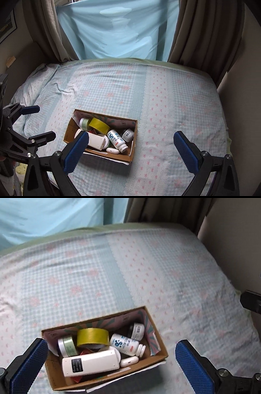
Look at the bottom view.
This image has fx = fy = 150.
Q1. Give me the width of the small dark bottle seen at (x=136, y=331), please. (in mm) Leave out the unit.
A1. 49

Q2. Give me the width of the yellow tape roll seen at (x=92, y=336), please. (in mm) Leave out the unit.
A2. 48

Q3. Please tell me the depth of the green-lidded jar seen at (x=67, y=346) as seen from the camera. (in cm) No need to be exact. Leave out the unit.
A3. 41

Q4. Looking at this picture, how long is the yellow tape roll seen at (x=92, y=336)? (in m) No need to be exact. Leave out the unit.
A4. 0.09

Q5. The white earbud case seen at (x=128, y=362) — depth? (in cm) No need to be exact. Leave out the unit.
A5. 42

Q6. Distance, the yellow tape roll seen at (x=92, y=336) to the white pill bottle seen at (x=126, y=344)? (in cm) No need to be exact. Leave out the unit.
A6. 11

